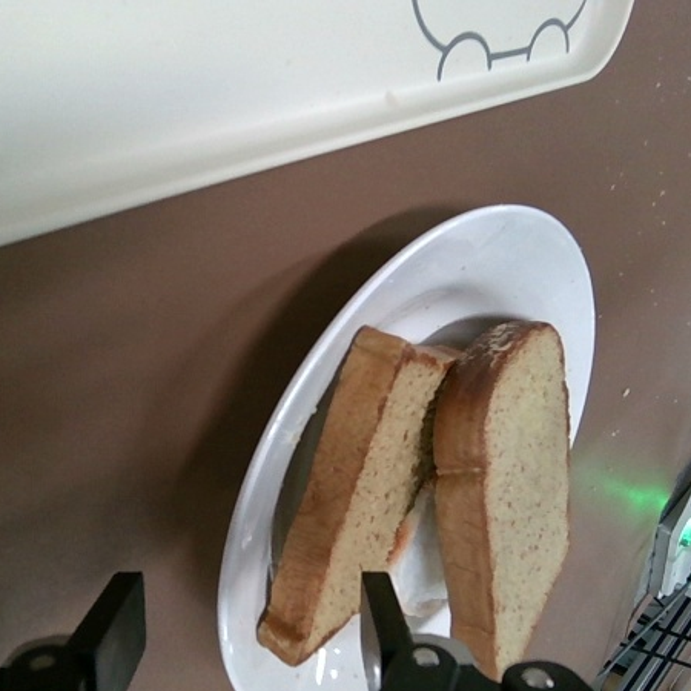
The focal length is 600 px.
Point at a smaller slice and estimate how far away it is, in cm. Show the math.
Location: (370, 467)
Opposite edges: (311, 653), (411, 345)
Size in the image = √((411 - 311)² + (653 - 345)²) = 324 px
True size ≈ 10.6 cm
Depth = focal length × true size / size in the image = 600 × 10.6 / 324 = 19.6 cm
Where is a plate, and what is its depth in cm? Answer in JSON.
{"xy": [493, 264], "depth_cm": 22.2}
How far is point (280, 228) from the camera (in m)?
0.178
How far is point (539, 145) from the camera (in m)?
0.255
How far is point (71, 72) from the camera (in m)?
0.127
